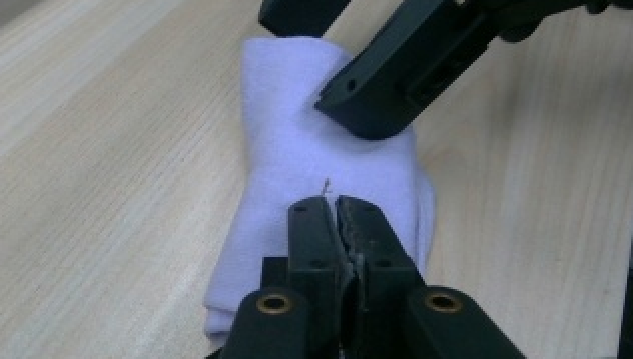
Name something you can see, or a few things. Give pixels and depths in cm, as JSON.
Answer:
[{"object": "cloth", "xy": [293, 143], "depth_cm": 11.0}]

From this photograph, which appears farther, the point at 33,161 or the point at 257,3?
the point at 257,3

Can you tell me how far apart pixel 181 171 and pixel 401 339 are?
9.5 cm

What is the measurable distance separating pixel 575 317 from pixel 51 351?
0.482ft

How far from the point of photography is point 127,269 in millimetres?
120

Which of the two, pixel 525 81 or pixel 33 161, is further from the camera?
pixel 525 81

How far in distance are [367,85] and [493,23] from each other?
32mm

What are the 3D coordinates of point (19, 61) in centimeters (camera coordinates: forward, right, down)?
(15.8, -11.1, -4.4)

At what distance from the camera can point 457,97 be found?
0.176 metres

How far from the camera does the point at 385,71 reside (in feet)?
0.315

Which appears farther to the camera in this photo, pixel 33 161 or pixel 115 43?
pixel 115 43

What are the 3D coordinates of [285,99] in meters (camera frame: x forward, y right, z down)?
(0.116, -0.008, -0.021)

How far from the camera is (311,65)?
0.121 metres

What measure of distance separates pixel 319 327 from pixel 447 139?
0.111 meters

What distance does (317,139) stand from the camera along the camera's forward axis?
0.112 metres

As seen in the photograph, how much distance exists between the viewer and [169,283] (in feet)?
0.391

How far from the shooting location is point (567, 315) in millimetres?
130

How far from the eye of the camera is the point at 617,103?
186 mm
